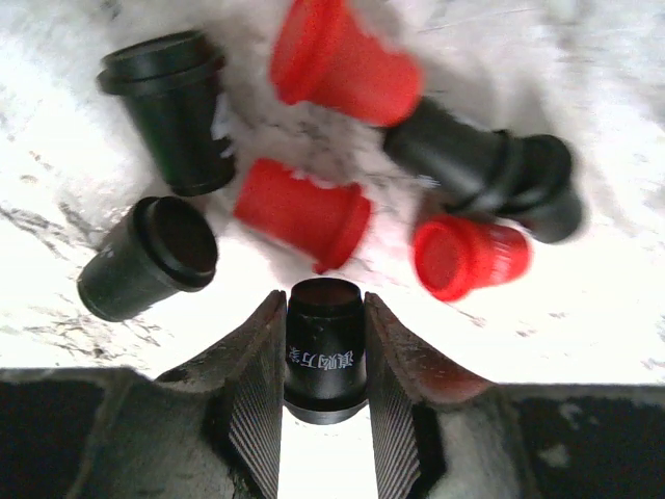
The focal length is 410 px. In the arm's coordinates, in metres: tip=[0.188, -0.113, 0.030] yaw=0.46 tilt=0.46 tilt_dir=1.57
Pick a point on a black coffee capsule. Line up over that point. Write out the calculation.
Black coffee capsule: at (326, 376)
Spot straight below the gripper: (315, 299)
Offset right in the picture: about -0.001 m
Offset up in the picture: about -0.013 m
Picture right, in the arm's axes = (cos(yaw), sin(yaw)) = (cos(0.46), sin(0.46)) = (0.896, 0.444)
Picture up, in the arm's axes = (-sin(yaw), cos(yaw)) = (-0.444, 0.896)
Move = offset right * picture right + offset up * picture up = -0.001 * (0.896, 0.444) + (-0.013) * (-0.444, 0.896) = (0.005, -0.012) m
Goal = tip + move = (0.188, -0.113) + (0.005, -0.012) = (0.193, -0.125) m
Length of the move = sqrt(0.005^2 + (-0.012)^2) = 0.013 m
Lined up already (within 0.02 m)? 0.013 < 0.02, so yes
